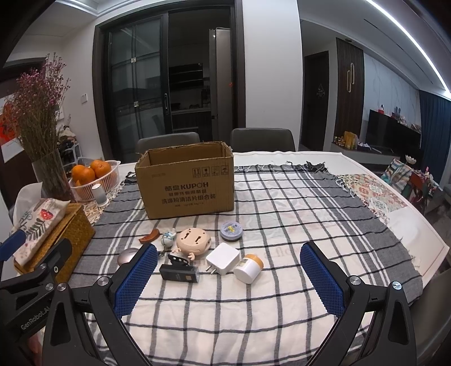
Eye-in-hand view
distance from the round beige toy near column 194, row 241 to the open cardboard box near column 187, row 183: 13 centimeters
